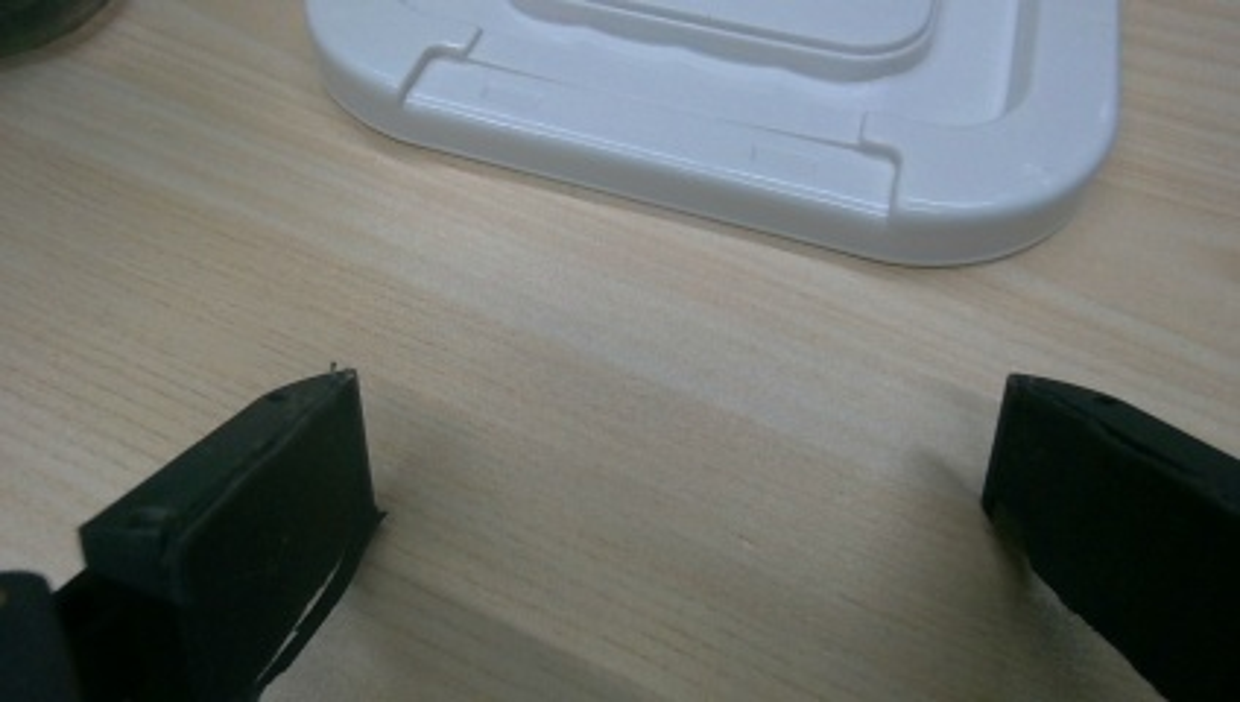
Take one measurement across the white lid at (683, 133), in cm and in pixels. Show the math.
Real span ≈ 13.7 cm
Opposite edges: (387, 133), (1112, 133)
Span in the image = 1112 - 387 = 725 px
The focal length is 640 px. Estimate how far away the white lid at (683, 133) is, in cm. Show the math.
Depth = focal length × real span / span in the image = 640 × 13.7 / 725 = 12.1 cm
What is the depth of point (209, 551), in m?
0.053
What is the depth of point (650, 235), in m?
0.120
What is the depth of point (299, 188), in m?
0.126
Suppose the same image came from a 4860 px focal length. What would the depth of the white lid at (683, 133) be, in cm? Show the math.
Depth = focal length × real span / span in the image = 4860 × 13.7 / 725 = 91.8 cm
